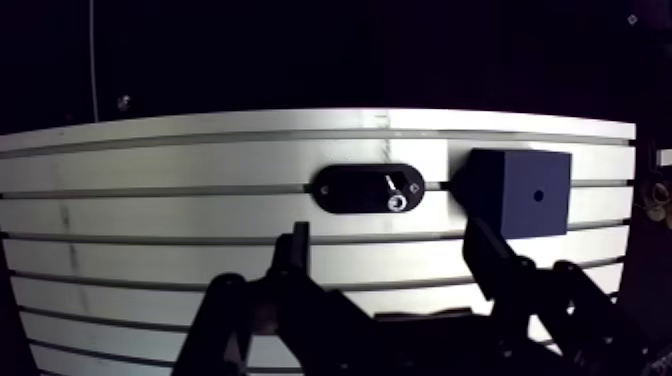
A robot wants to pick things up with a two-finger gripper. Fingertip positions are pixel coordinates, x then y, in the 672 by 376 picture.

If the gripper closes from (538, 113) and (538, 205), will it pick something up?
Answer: No

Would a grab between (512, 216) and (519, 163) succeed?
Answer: No

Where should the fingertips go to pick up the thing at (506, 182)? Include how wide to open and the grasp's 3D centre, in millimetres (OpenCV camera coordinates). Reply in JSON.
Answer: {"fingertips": [[508, 237], [514, 141]], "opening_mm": 90, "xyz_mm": [175, -1, 322]}

